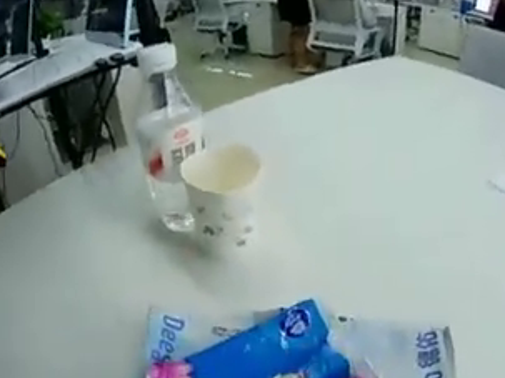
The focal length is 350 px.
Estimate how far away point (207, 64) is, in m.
3.927
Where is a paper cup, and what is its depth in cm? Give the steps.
Pixel: (219, 175)
Endpoints: (215, 148), (240, 247)
Apparent size = √((240 - 215)² + (247 - 148)²) = 102 px
Real size ≈ 9.0 cm
Distance from the camera = focal length · real size / apparent size = 350 · 9.0 / 102 = 30.9 cm
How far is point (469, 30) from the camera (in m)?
0.809
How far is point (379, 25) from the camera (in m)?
2.554
